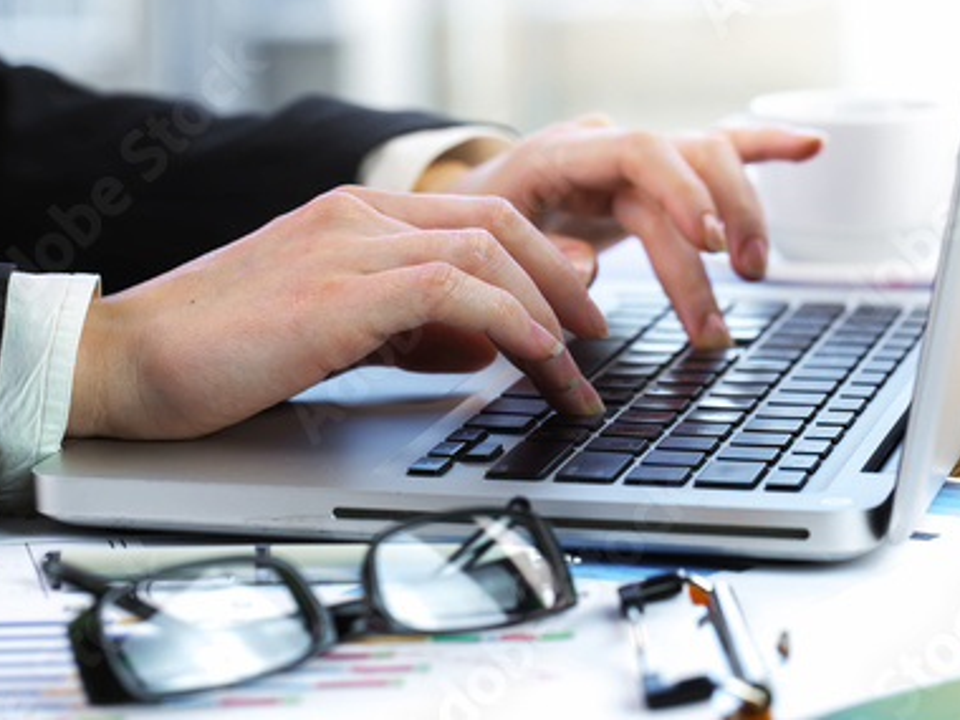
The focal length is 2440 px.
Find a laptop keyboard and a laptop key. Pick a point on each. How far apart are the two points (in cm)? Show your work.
Laptop keyboard: pixel (696, 400), depth ≈ 78.9 cm
Laptop key: pixel (529, 461), depth ≈ 71.2 cm
Offset in the image plane ≈ 5.7 cm
Depth offset = 78.9 − 71.2 = 7.7 cm
Distance = √(offset in the image plane² + depth offset²) = √(5.7² + 7.7²) = 9.6 cm
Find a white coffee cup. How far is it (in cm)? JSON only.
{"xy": [860, 178], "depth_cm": 103.4}
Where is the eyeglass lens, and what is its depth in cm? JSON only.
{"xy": [205, 627], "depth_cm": 60.8}
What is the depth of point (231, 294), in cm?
75.2
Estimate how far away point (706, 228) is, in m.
0.902
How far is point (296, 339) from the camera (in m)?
0.736
